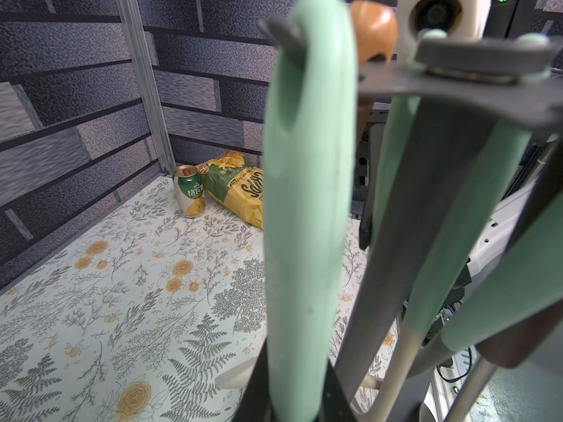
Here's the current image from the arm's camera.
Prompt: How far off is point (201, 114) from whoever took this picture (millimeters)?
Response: 714 mm

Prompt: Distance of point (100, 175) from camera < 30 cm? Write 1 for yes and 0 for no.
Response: 0

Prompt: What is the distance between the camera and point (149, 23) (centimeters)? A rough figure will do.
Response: 61 cm

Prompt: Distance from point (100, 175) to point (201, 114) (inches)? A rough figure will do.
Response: 12 in

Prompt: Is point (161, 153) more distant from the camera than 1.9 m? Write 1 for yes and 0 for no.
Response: 0

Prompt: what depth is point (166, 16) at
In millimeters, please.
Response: 593 mm

